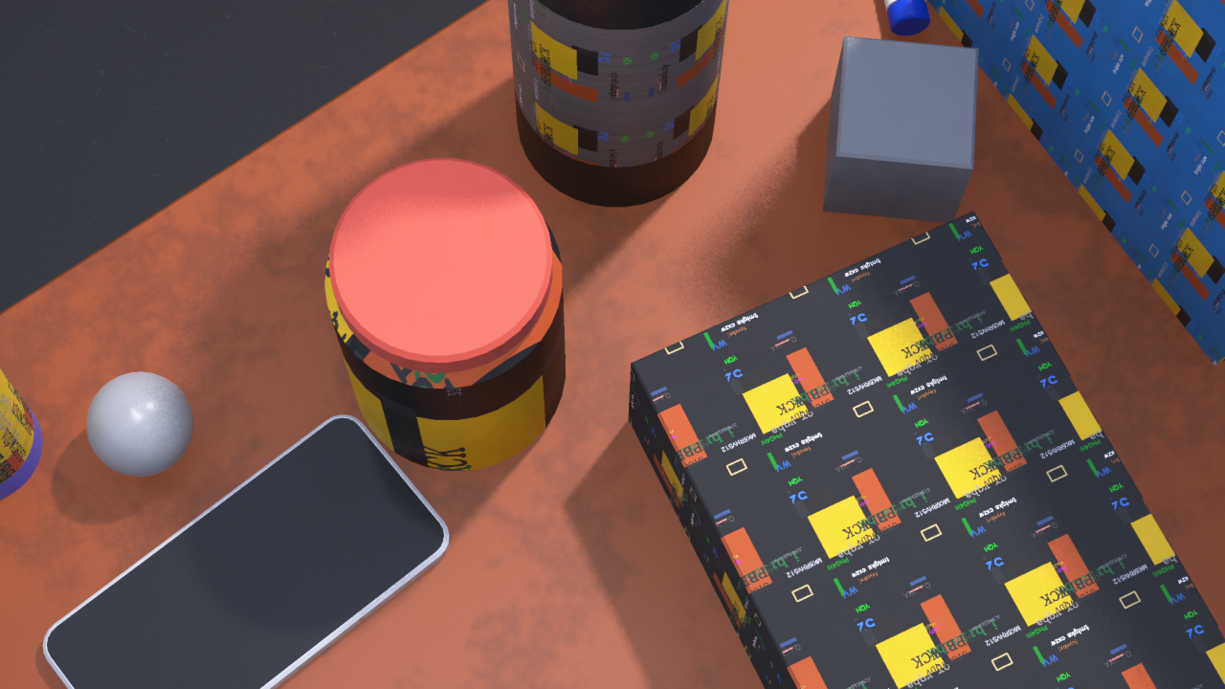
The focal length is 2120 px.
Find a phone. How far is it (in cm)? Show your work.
Location: (258, 574)
Opposite edges: (193, 521), (302, 666)
Span in pixels = sqrt((302 - 193)^2 + (666 - 521)^2) = 181 px
True span: about 7.6 cm
Depth = focal length * true span / span in pixels = 2120 * 7.6 / 181 = 89.0 cm
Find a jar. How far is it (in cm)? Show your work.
Location: (449, 313)
Opposite edges: (341, 347), (561, 279)
Span in pixels = sqrt((561 - 341)^2 + (347 - 279)^2) = 230 px
True span: about 8.6 cm
Depth = focal length * true span / span in pixels = 2120 * 8.6 / 230 = 79.3 cm
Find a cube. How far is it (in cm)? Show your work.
Location: (901, 129)
Opposite edges: (894, 218), (910, 42)
Span in pixels = sqrt((910 - 894)^2 + (218 - 42)^2) = 177 px
True span: about 7.7 cm
Depth = focal length * true span / span in pixels = 2120 * 7.7 / 177 = 92.2 cm
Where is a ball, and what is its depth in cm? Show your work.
Location: (140, 424)
Opposite edges: (102, 461), (177, 387)
Span in pixels = sqrt((177 - 102)^2 + (461 - 387)^2) = 105 px
True span: about 4.2 cm
Depth = focal length * true span / span in pixels = 2120 * 4.2 / 105 = 84.8 cm
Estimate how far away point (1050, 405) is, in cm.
82.2
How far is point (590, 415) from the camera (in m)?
0.891
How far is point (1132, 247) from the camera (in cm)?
91.1
